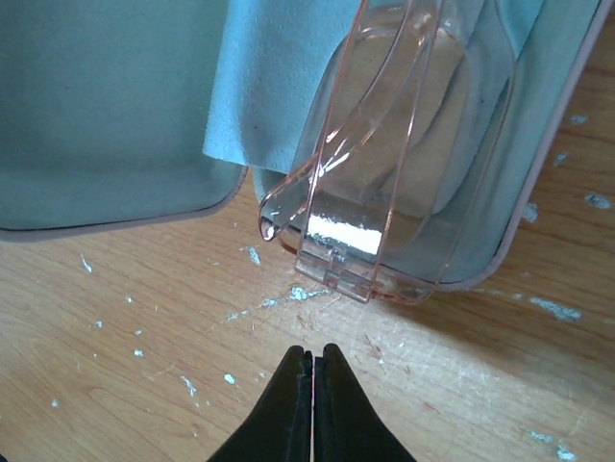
Compare the depth of the spot at pixel (420, 311) and the spot at pixel (606, 175); which is closer to the camera?
=> The spot at pixel (606, 175), it seems.
Compare the depth of the spot at pixel (191, 242) and the spot at pixel (504, 201); which is closer to the camera?
=> The spot at pixel (504, 201), it seems.
How much distance separates the camera from the spot at pixel (574, 304)? In cm, please.
=> Somewhere near 8.8cm.
Camera distance of the spot at pixel (179, 48)? In cm, please.
=> 9.0cm from the camera.
quick q: the spot at pixel (379, 200) under 5.9cm from the cam?
=> no
